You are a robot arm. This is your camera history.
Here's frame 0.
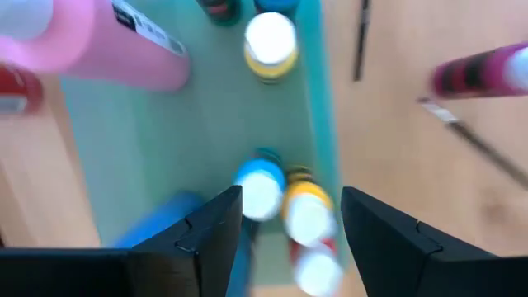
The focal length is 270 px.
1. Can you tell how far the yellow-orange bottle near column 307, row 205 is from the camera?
16 cm
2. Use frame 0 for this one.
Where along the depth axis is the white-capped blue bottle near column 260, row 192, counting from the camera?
16 cm
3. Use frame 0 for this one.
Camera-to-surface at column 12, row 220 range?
27 cm
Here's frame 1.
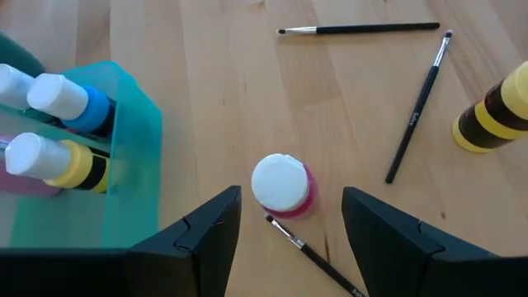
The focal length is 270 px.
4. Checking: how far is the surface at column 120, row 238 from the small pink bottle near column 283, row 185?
14 cm
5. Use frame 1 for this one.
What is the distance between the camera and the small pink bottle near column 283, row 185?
12 cm
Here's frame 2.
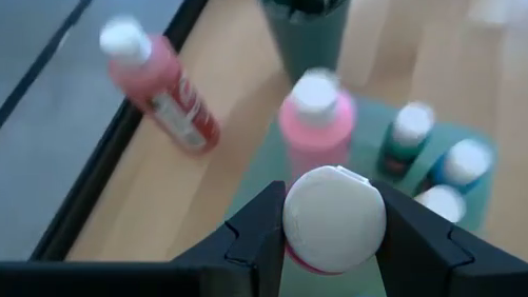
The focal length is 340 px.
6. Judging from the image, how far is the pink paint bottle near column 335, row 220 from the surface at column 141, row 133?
36 cm
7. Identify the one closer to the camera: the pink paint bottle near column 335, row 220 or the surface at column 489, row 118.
the pink paint bottle near column 335, row 220
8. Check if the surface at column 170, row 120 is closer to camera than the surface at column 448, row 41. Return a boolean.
true
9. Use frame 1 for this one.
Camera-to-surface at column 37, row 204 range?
27 cm
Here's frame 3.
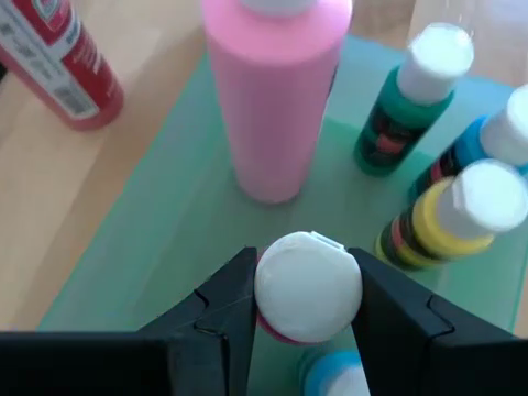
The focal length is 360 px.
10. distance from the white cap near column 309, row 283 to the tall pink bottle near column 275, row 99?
7 cm
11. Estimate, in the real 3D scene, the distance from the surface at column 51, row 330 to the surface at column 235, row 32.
20 cm
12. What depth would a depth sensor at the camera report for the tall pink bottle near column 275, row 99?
13 cm
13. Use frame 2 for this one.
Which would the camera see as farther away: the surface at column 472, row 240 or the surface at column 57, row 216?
the surface at column 57, row 216
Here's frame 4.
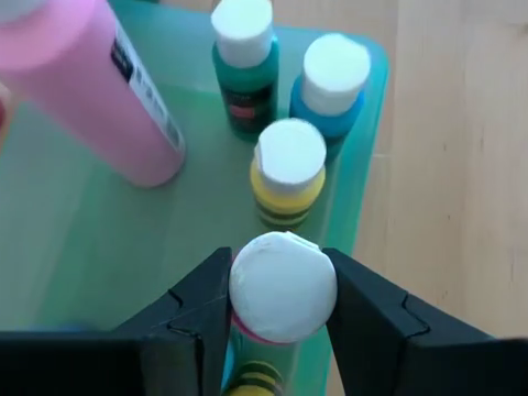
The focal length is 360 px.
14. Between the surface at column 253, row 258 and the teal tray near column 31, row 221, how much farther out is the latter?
15 cm
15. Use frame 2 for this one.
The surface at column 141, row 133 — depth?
40 cm
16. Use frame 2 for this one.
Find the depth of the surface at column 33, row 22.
183 cm
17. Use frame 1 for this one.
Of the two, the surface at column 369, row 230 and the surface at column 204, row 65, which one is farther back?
the surface at column 204, row 65
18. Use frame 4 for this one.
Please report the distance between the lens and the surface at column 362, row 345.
7 cm
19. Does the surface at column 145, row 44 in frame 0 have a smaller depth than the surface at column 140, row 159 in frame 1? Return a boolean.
true
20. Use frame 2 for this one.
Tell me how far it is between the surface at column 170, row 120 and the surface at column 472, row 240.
27 cm
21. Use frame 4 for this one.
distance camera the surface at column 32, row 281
22 cm
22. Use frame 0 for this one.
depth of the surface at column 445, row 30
23 cm
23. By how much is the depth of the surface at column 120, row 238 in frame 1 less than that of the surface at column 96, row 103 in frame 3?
5 cm
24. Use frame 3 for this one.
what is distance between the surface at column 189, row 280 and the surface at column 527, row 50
31 cm
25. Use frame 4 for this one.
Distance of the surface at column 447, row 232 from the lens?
23 cm
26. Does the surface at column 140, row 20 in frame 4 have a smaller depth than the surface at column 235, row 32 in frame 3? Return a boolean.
false
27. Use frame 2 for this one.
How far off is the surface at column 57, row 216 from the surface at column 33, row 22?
190 cm
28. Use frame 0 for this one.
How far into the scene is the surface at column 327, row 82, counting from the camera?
24 cm
